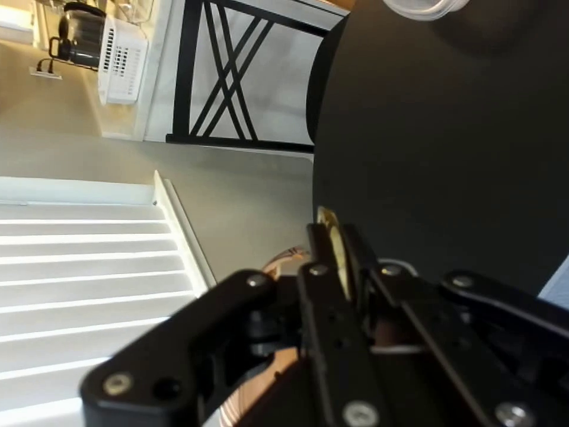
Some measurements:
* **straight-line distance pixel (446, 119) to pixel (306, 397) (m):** 0.63
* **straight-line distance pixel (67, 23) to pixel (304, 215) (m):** 1.18
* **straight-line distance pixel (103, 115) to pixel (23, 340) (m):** 1.03
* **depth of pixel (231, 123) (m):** 1.42
